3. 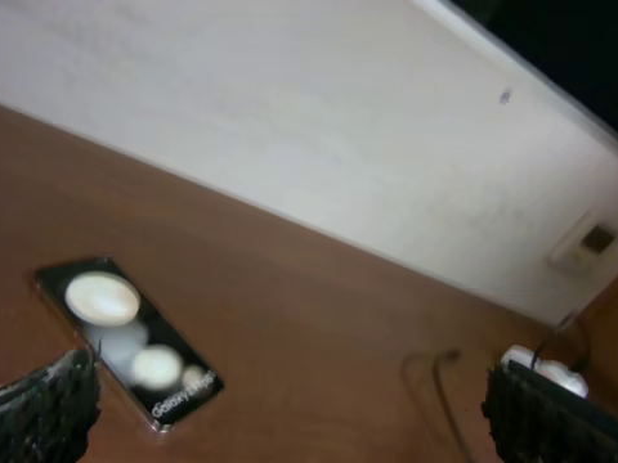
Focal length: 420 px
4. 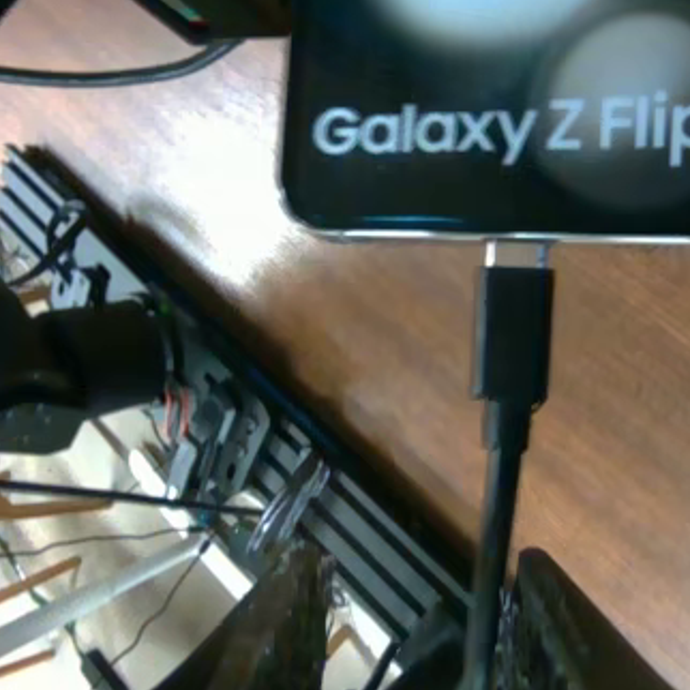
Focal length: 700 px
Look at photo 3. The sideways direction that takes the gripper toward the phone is left.
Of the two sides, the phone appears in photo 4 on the right.
